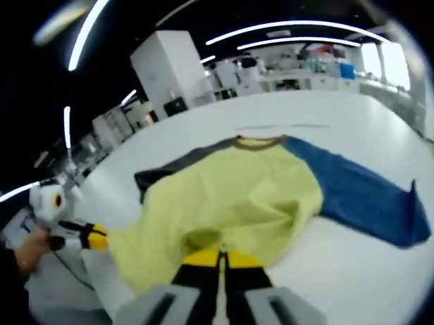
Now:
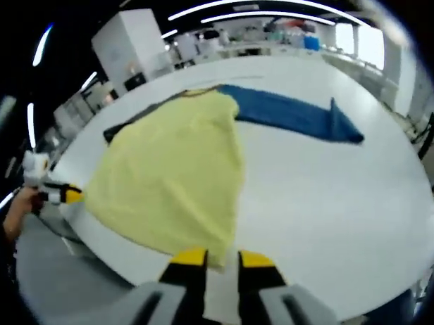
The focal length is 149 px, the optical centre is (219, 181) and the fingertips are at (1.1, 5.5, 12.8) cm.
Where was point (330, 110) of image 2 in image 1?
[410, 200]
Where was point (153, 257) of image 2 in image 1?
out of view
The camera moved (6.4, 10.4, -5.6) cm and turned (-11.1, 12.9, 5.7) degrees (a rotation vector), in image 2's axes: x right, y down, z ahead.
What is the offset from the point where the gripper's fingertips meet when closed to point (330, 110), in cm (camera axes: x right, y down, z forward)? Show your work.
Same point in image 1: (410, 200)
Lens distortion: too large to triangulate
Depth ≈ 18.6 cm
Right of the camera ≈ 19.8 cm
Down from the camera ≈ -12.6 cm
From the fingertips = (right, down, depth) − fingertips = (19.8, -12.6, 18.6) − (1.1, 5.5, 12.8) = (18.7, -18.1, 5.8) cm
Would the fingertips close on that exact spot? no
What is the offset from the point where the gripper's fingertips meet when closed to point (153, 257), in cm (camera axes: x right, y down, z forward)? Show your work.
Same point in image 1: out of view, so can't triangulate
Depth ≈ 13.7 cm
Right of the camera ≈ -7.2 cm
Down from the camera ≈ 8.4 cm
From the fingertips = (right, down, depth) − fingertips = (-7.2, 8.4, 13.7) − (1.1, 5.5, 12.8) = (-8.3, 2.9, 0.9) cm
Would the fingertips close on that exact spot? no
